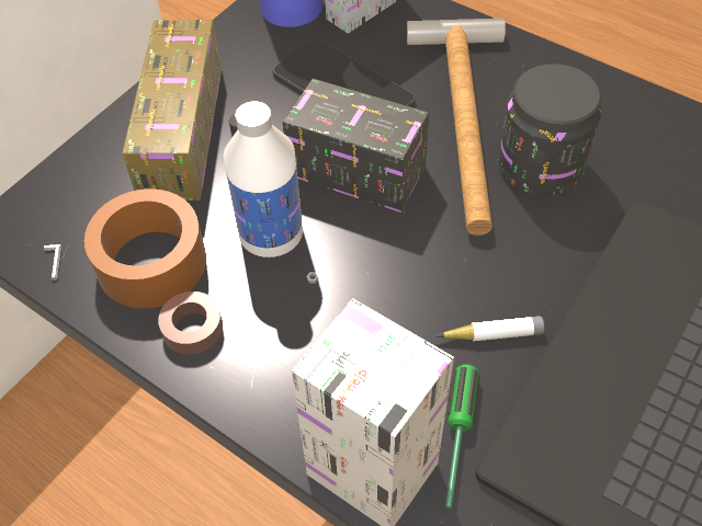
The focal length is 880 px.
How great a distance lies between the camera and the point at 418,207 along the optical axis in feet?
2.92

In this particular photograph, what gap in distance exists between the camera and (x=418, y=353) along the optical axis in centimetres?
58.7

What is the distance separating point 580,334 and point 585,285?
54mm

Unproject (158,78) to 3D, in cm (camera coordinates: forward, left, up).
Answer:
(90.4, 19.8, 19.0)

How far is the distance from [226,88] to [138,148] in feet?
0.61

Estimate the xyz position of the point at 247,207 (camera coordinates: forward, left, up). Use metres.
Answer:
(0.799, 0.094, 0.050)

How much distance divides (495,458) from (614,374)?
0.13 meters

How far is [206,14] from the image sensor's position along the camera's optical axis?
7.502ft

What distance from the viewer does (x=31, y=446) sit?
1586 millimetres

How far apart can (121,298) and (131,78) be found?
808 millimetres

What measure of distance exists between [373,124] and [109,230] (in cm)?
27.2

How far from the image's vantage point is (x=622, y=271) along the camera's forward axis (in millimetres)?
824

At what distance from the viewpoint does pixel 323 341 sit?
0.59 meters

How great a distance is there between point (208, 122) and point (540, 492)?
50.8cm

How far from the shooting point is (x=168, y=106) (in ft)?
2.88

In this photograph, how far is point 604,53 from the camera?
7.105 feet

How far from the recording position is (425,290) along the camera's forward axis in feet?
2.72

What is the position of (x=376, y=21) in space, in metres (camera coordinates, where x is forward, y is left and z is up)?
(1.058, -0.031, 0.289)
